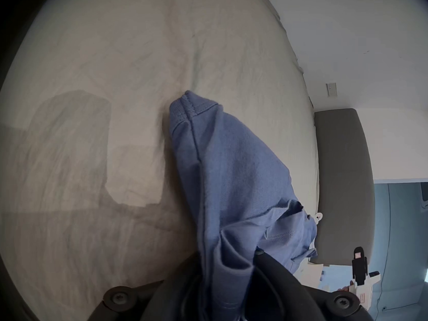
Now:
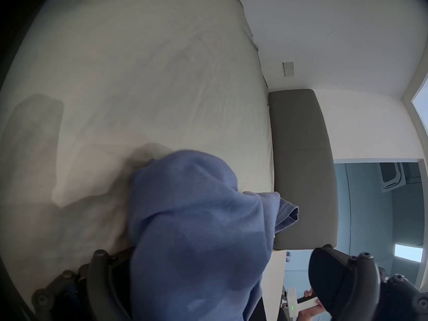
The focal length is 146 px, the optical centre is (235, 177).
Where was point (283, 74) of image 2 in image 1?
[327, 94]
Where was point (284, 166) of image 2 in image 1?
[329, 185]
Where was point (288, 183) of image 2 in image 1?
[332, 201]
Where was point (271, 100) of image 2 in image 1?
[317, 120]
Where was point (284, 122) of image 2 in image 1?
[329, 142]
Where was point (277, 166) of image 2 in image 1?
[322, 185]
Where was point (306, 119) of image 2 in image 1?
[349, 140]
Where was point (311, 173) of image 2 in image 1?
[352, 192]
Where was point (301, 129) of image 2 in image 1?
[344, 150]
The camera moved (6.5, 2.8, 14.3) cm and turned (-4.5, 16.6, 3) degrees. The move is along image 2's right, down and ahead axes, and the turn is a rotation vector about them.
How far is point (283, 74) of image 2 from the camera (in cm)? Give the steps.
In image 1: (327, 94)
Lens distortion: too large to triangulate
Depth by eye ≈ 114.6 cm
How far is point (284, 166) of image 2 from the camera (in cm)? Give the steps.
In image 1: (329, 185)
Lens distortion: too large to triangulate
Depth by eye ≈ 106.4 cm
